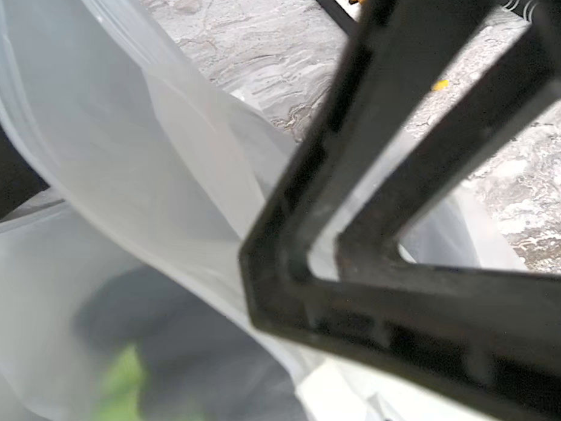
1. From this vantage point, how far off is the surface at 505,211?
12.8 in
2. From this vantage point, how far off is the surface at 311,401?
4.0 in
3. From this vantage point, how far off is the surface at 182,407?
11.0 in
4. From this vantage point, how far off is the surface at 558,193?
12.9 in
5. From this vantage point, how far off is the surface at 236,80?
16.1 in
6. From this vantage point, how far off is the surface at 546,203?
12.8 in
